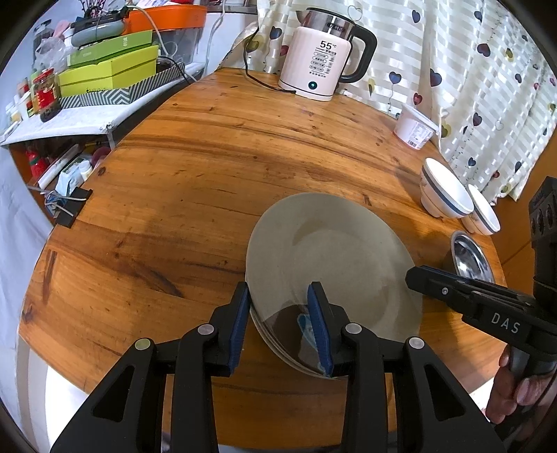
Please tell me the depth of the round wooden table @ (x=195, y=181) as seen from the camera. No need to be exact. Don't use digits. Twenty centimetres
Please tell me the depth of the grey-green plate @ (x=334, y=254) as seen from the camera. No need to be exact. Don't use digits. Sixteen centimetres
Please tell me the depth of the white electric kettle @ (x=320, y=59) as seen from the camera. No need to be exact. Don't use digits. Thirty-five centimetres
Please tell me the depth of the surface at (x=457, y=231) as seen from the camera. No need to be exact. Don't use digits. Twenty-one centimetres
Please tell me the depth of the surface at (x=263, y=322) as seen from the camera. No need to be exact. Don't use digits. Eleven centimetres
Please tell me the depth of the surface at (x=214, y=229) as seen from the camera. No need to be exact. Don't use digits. Eighteen centimetres
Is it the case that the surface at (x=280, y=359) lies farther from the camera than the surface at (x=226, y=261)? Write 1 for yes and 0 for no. 0
